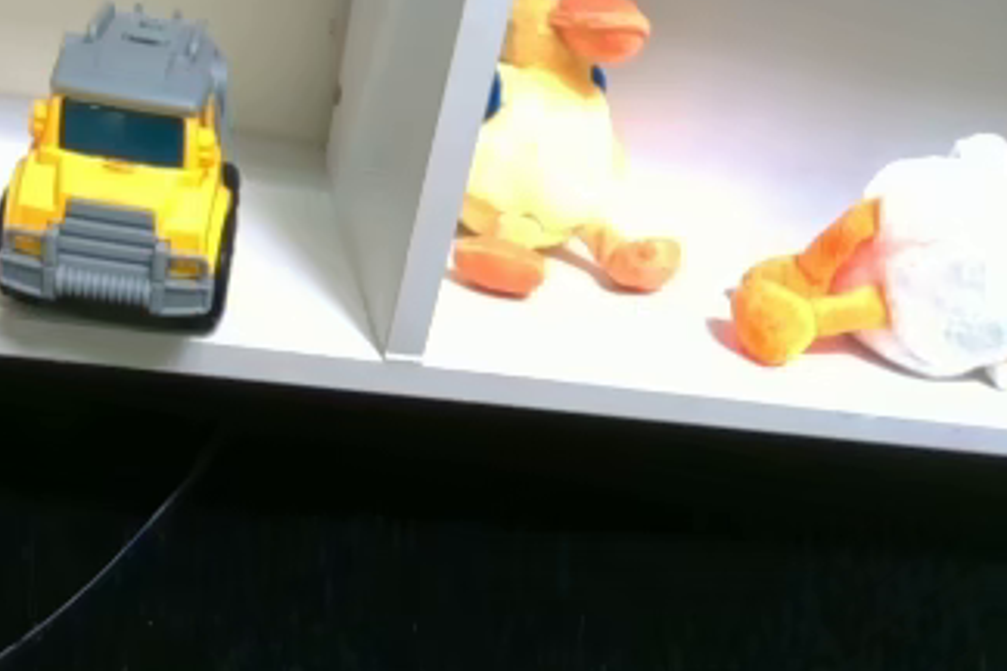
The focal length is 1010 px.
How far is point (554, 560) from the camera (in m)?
0.387
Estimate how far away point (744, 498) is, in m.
0.452
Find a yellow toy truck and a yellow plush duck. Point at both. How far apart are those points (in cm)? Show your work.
Yellow toy truck: pixel (116, 215), depth: about 25.2 cm
Yellow plush duck: pixel (579, 29), depth: about 34.7 cm
Gap in the image plane: about 16.3 cm
Depth gap = 34.7 - 25.2 = 9.5 cm
Straight-line distance = sqrt(gap in the image plane^2 + depth gap^2) = sqrt(16.3^2 + 9.5^2) = 18.9 cm
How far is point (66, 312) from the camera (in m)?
0.279
